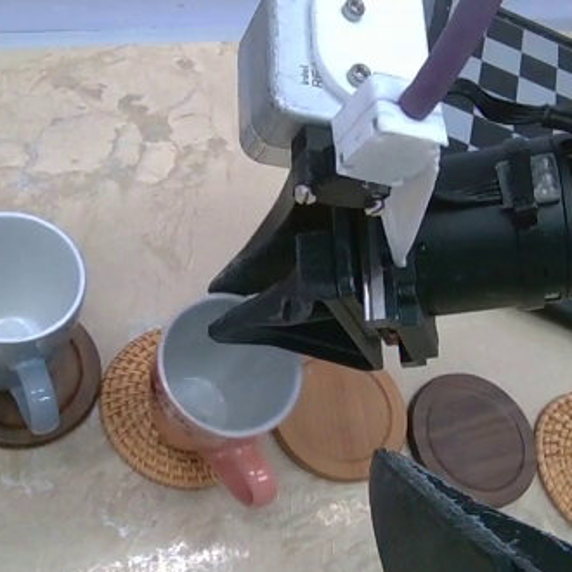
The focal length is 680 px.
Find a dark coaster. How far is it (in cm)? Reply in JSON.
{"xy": [472, 437], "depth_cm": 42.8}
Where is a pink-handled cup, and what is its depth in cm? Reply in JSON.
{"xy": [222, 394], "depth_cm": 34.5}
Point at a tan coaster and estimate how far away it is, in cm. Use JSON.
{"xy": [134, 437], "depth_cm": 37.8}
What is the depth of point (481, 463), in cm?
42.1
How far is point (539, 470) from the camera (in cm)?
43.2
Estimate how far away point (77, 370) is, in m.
0.386
